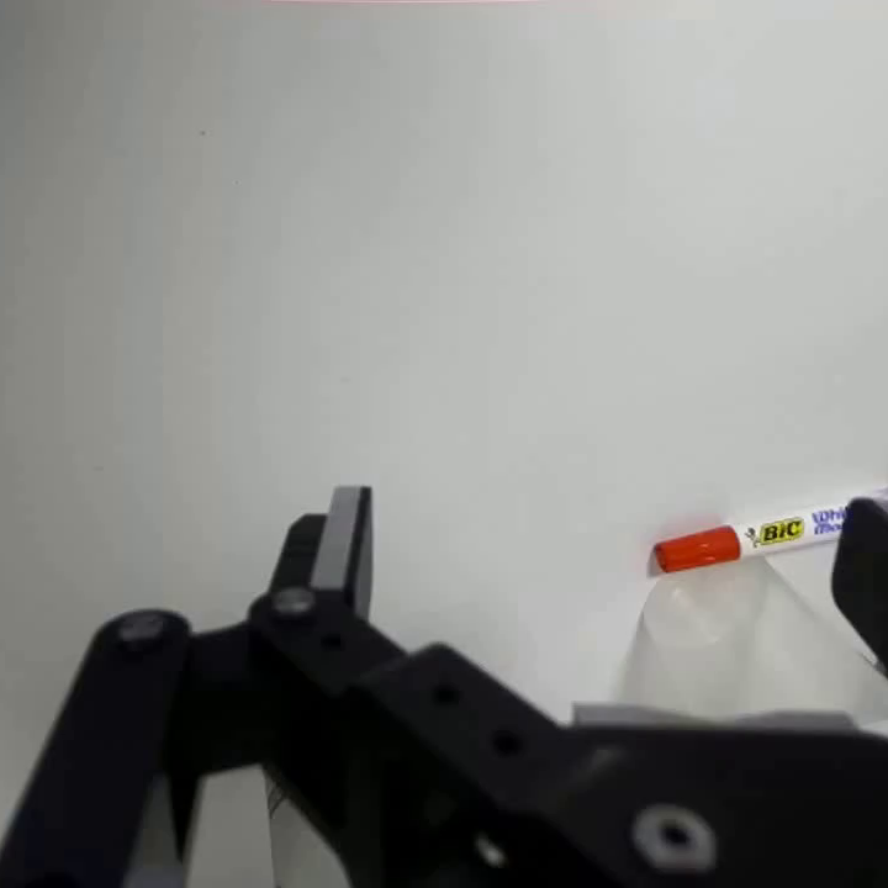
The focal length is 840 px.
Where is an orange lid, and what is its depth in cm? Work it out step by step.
Pixel: (696, 550)
Opposite edges: (658, 560), (739, 540)
Size in pixels = √((739 - 658)² + (560 - 540)²) = 83 px
True size ≈ 4.1 cm
Distance from the camera = focal length × true size / size in pixels = 840 × 4.1 / 83 = 41.5 cm
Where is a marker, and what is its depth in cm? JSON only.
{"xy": [799, 528], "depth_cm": 41.9}
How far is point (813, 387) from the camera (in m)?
0.39
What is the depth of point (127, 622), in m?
0.11
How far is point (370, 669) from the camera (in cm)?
10.4
